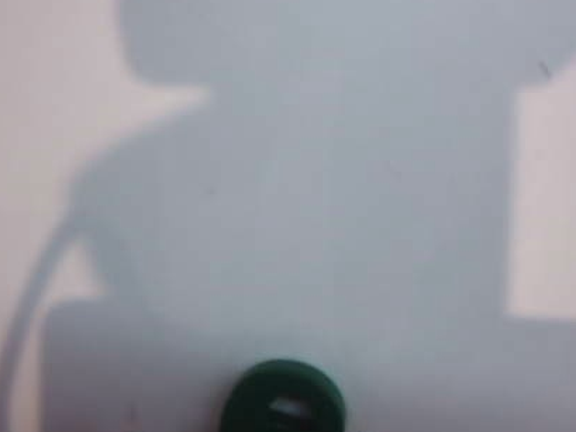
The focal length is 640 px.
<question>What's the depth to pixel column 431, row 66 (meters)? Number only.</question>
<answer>0.107</answer>
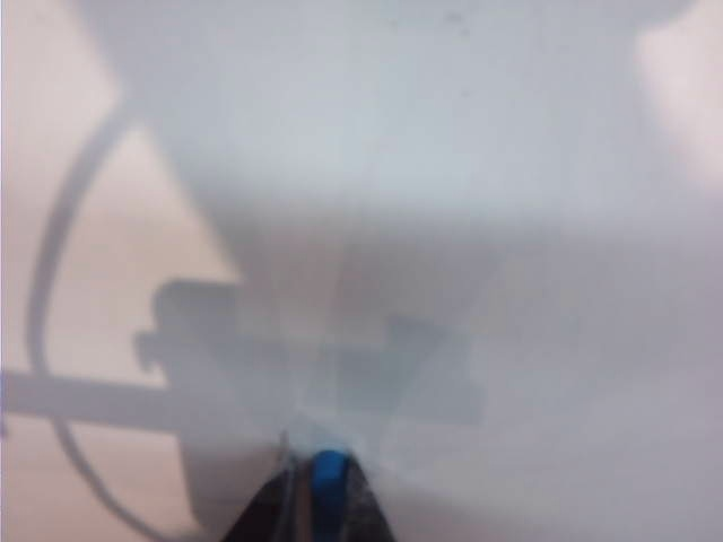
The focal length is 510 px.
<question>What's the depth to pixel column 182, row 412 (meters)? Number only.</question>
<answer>0.091</answer>
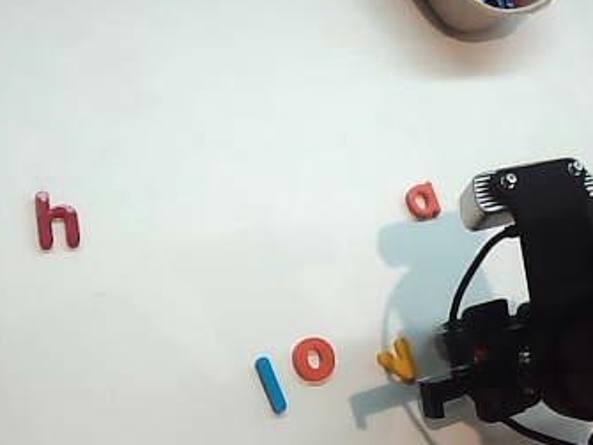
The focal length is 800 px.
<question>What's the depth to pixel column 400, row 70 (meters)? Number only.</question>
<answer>0.566</answer>
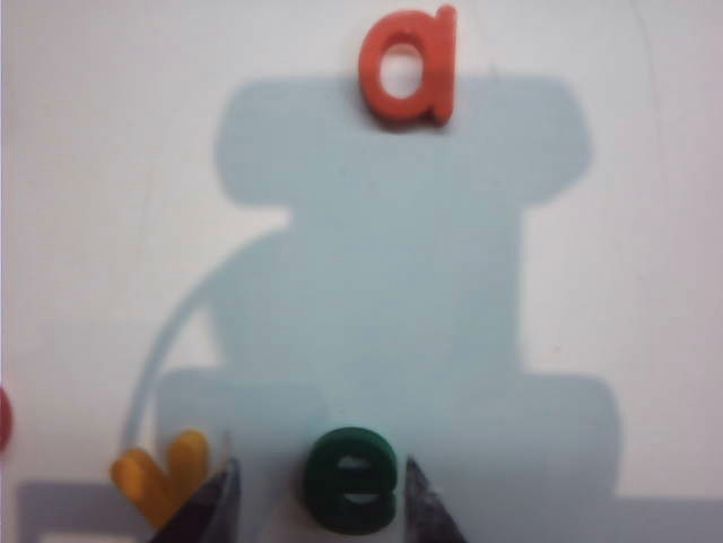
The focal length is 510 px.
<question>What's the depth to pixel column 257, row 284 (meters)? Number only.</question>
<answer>0.120</answer>
